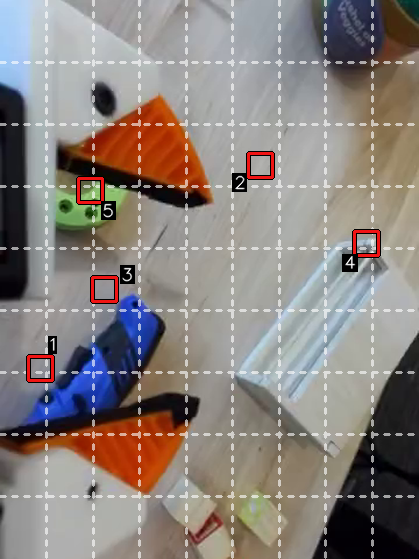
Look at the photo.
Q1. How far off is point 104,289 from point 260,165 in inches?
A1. 7.6

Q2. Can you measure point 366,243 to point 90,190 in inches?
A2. 10.3

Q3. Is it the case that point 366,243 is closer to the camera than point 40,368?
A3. Nope

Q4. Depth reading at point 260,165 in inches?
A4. 16.5

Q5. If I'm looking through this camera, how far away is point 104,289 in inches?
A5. 13.9

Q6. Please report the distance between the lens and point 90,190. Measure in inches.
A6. 13.5

